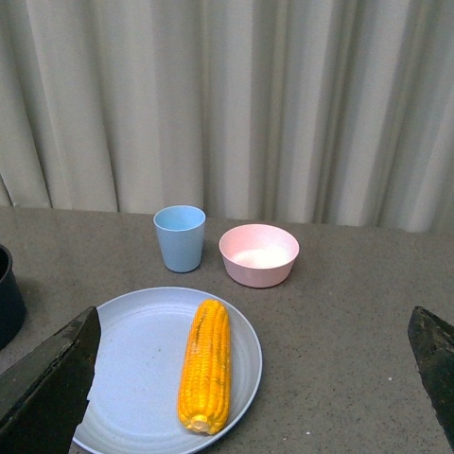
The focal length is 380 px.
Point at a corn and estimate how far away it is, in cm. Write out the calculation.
Position in the image: (203, 394)
Edge pixels: (183, 364), (230, 368)
Size in the image = sqrt((230 - 183)**2 + (368 - 364)**2) = 47 px
Real size ~ 4.6 cm
Distance from the camera = focal length * real size / size in the image = 380 * 4.6 / 47 = 37.2 cm
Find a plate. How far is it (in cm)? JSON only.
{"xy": [130, 416], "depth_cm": 36.6}
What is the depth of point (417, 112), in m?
0.63
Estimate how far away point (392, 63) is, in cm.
57.1
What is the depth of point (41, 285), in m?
0.56
